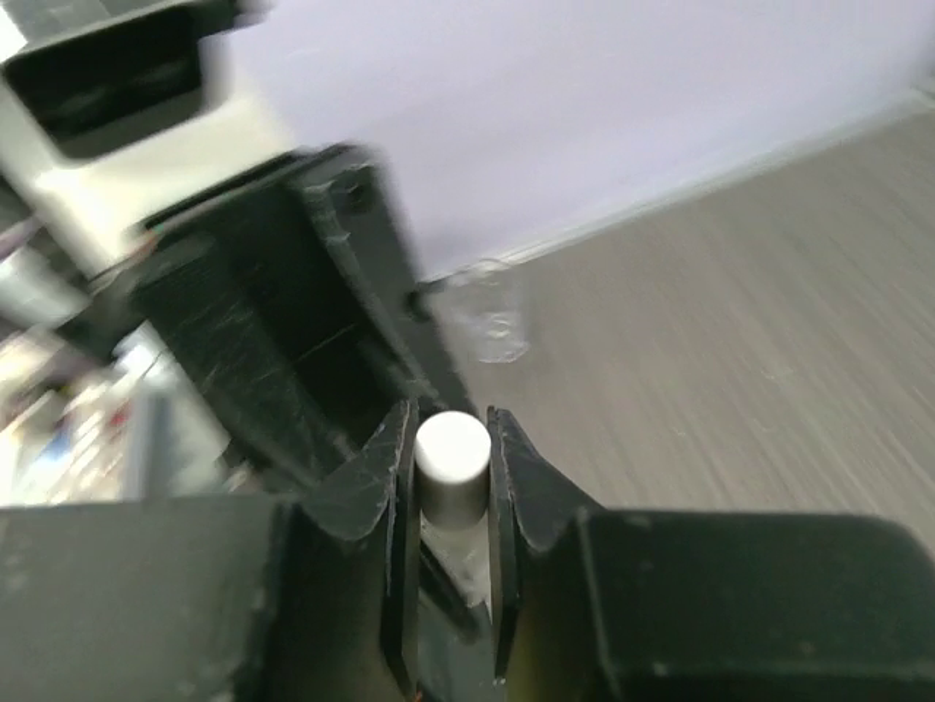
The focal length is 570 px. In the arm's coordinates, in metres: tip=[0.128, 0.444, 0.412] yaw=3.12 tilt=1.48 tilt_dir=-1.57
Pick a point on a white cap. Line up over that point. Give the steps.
White cap: pixel (453, 439)
Where the gripper would land: (585, 638)
Error right in the image ~ 0.007 m, after correcting for the viewing angle (in raw pixels, the point is left of the landing spot)
Error up in the image ~ -0.022 m, after correcting for the viewing angle (in raw pixels, the point is above the landing spot)
Image right, in the arm's axes = (cos(yaw), sin(yaw)) = (cos(3.12), sin(3.12)) = (-1.000, 0.022)
Image up, in the arm's axes = (-sin(yaw), cos(yaw)) = (-0.022, -1.000)
Move = error right * image right + error up * image up = 0.007 * (-1.000, 0.022) + (-0.022) * (-0.022, -1.000) = (-0.007, 0.022) m
Goal = tip + move = (0.128, 0.444) + (-0.007, 0.022) = (0.121, 0.466) m
Length of the move = sqrt((-0.007)**2 + 0.022**2) = 0.023 m
Lined up to begin with (within 0.02 m)? 0.023 >= 0.02, so no
